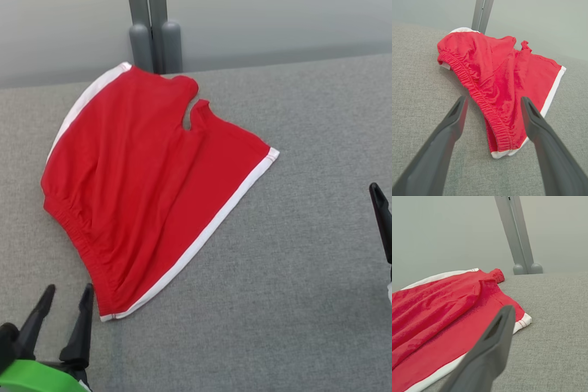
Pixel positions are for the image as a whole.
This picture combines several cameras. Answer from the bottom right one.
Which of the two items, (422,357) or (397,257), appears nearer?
(422,357)

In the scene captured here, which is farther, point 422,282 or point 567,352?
point 422,282

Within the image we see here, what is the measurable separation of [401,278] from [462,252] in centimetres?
36.0

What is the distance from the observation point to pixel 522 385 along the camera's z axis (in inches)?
9.14

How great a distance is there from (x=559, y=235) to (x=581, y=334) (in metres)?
0.463

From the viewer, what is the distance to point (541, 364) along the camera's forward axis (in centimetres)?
24.4

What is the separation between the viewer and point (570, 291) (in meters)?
0.341

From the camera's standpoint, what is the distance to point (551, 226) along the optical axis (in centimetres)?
63.9

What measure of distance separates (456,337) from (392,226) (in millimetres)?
710

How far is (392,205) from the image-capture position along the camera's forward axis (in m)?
0.837

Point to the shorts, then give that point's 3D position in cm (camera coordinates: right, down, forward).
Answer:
(400,330), at (-13.2, 5.6, 38.0)

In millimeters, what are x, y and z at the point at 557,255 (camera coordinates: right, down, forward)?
(216, -128, 685)

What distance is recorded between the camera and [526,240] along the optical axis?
2.306 feet

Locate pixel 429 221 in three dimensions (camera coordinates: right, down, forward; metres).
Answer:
(-0.195, -0.245, 0.813)

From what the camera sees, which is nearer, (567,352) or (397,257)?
(567,352)

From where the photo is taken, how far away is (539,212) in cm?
63.2

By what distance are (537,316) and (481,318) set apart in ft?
0.277

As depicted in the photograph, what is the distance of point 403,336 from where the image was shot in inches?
13.59
